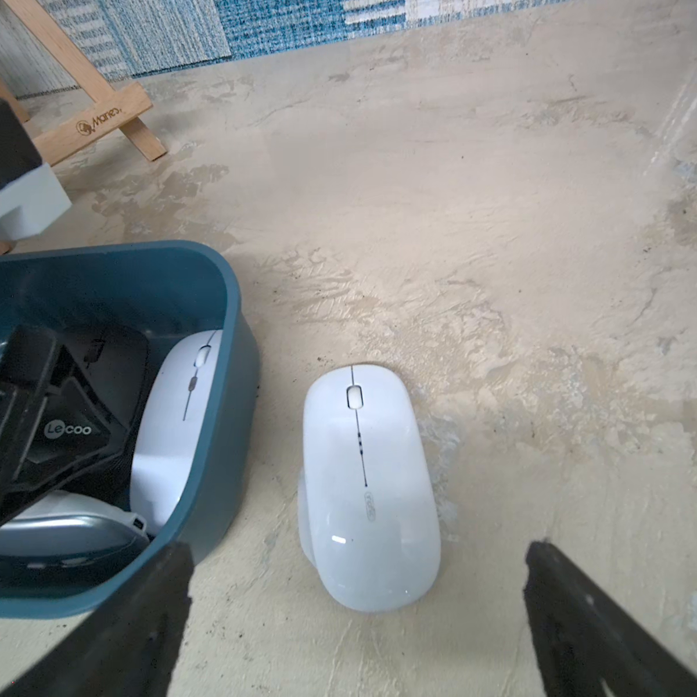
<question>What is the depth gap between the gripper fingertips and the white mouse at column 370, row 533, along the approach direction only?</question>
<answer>2.1 in in the pointing direction.</answer>
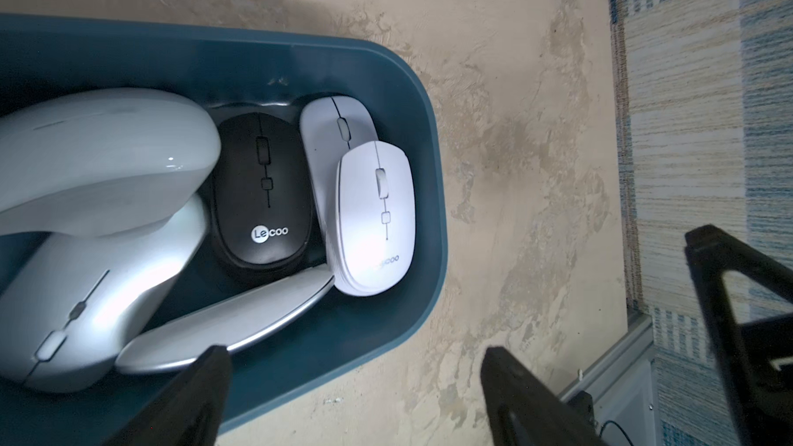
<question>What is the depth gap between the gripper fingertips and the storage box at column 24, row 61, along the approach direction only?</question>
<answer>2.3 in in the pointing direction.</answer>
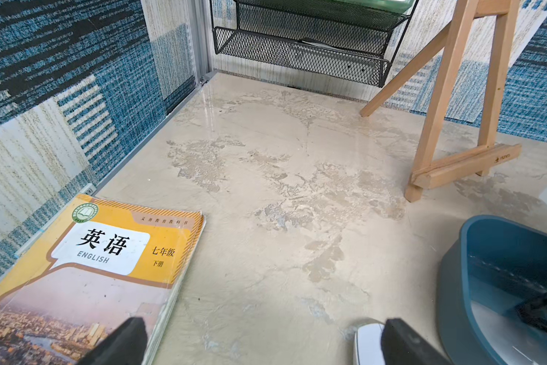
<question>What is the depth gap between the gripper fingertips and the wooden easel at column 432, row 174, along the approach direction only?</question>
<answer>9.0 in in the pointing direction.</answer>
